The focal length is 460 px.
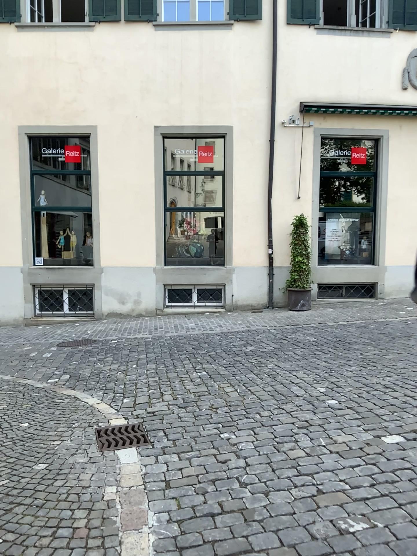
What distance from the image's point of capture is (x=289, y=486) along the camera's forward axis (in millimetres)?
2738

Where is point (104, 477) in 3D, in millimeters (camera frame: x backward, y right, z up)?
(-2994, -681, -1305)

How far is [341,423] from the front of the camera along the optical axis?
12.0ft

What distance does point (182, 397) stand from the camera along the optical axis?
4.62 m

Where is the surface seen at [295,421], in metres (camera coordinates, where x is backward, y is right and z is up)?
(-3.77, 0.70, -1.18)

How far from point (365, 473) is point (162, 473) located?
49.9 inches

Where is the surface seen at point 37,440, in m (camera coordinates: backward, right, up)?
(-3.62, -1.35, -1.29)

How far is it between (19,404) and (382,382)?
3589mm

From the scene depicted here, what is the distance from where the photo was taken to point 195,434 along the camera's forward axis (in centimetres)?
365

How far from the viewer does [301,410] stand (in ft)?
13.2

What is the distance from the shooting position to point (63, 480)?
2971mm

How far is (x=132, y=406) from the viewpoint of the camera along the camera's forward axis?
442 centimetres

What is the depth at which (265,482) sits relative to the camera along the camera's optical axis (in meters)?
2.81

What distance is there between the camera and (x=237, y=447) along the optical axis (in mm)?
3354
